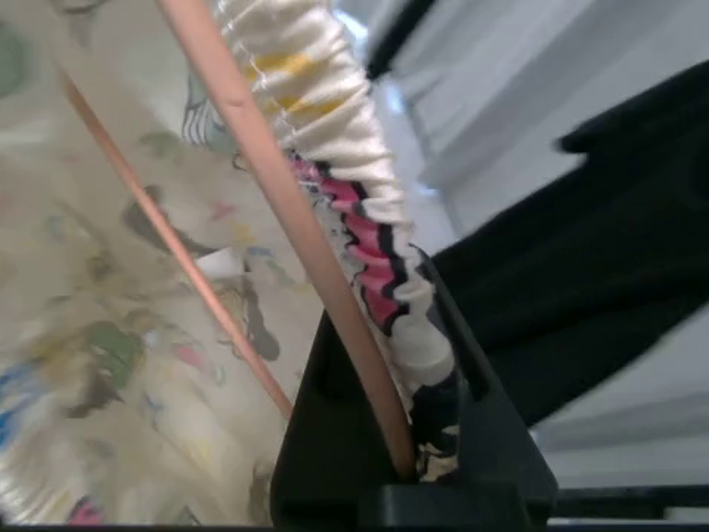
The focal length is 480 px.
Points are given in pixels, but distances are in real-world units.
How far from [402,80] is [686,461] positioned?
4.619ft

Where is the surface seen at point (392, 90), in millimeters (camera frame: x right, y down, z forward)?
(131, -625, 1709)

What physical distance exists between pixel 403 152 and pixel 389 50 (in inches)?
33.62

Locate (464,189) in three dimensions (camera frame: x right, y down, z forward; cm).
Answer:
(36.0, -25.1, 159.1)

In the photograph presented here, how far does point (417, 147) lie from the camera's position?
1658mm

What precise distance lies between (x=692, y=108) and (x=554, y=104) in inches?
34.18

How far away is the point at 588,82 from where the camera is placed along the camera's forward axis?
1.19 m

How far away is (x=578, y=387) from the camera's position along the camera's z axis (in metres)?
0.36

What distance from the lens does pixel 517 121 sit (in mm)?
1377

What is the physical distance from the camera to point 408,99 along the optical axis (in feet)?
5.65

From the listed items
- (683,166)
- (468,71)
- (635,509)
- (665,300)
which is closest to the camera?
(665,300)

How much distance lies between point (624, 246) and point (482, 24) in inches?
50.69

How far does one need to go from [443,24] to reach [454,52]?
10.2 cm

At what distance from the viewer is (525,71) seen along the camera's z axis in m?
1.31

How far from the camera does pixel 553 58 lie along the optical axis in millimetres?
1235

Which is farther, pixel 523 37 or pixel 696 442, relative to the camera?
pixel 523 37

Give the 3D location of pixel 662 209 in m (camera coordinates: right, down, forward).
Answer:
(0.245, -0.045, 0.385)

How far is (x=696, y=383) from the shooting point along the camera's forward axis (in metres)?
1.03

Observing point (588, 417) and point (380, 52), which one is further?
point (588, 417)

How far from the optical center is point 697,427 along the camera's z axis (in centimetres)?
103.3

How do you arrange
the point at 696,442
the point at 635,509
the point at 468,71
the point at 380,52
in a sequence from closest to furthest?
the point at 635,509 → the point at 380,52 → the point at 696,442 → the point at 468,71

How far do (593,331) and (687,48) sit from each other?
0.96 metres

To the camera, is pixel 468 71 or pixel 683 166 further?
pixel 468 71
